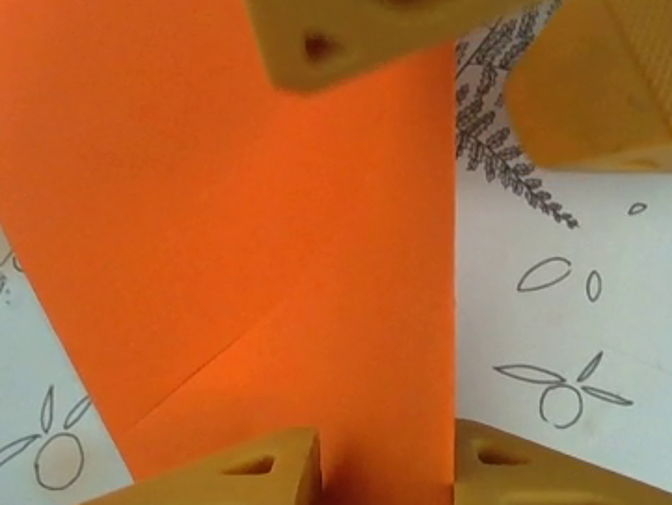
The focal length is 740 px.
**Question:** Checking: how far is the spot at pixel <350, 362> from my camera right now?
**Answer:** 9.4 cm

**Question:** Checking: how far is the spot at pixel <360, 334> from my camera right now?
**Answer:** 9.4 cm

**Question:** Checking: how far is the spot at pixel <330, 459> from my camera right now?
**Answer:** 9.5 cm

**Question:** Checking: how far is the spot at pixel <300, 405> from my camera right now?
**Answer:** 10.0 cm

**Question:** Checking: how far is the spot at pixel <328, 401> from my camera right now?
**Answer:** 9.7 cm

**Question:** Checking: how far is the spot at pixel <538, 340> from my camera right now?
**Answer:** 11.9 cm

